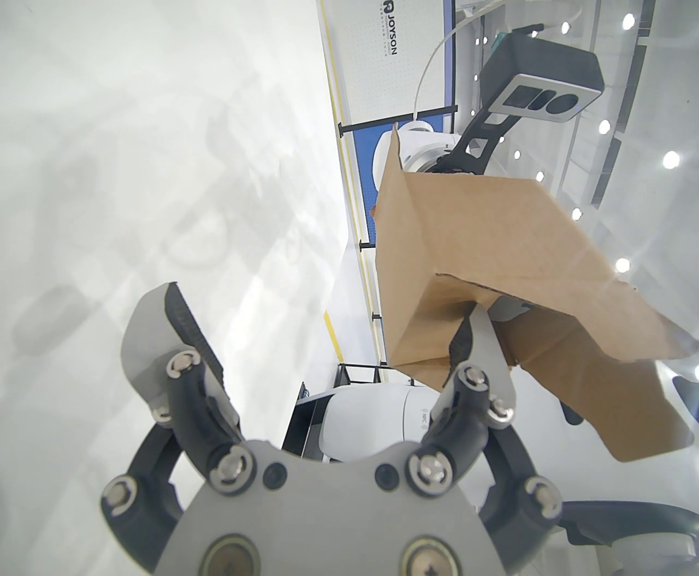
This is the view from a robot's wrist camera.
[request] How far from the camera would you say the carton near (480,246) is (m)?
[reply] 0.108m
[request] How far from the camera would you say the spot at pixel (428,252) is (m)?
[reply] 0.107m
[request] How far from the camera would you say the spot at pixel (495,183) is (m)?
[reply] 0.139m
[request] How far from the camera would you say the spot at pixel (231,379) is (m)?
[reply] 0.257m
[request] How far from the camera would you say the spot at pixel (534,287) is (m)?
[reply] 0.097m
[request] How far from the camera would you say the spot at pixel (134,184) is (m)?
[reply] 0.161m
